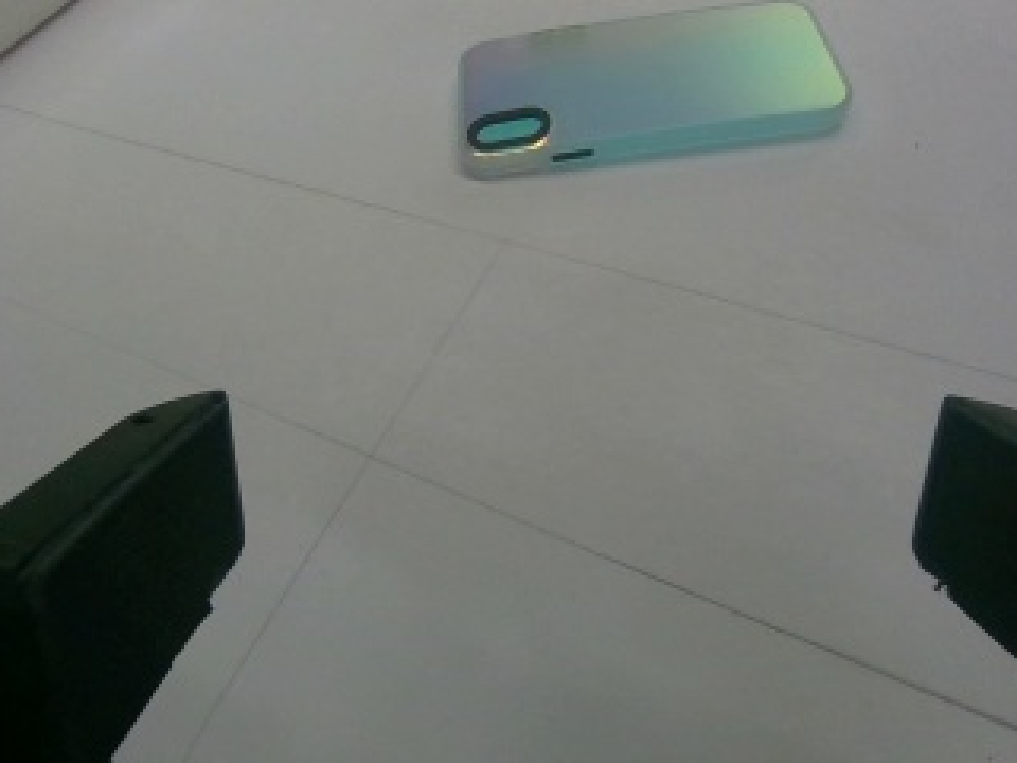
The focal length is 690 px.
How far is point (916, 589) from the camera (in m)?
0.170
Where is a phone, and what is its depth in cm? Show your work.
Pixel: (592, 93)
Endpoints: (461, 111), (833, 61)
Apparent span = √((833 − 461)² + (111 − 61)²) = 375 px
Physical span ≈ 14.7 cm
Depth = focal length × physical span ÷ apparent span = 690 × 14.7 ÷ 375 = 27.0 cm
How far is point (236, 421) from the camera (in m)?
0.228
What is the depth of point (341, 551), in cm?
19.8
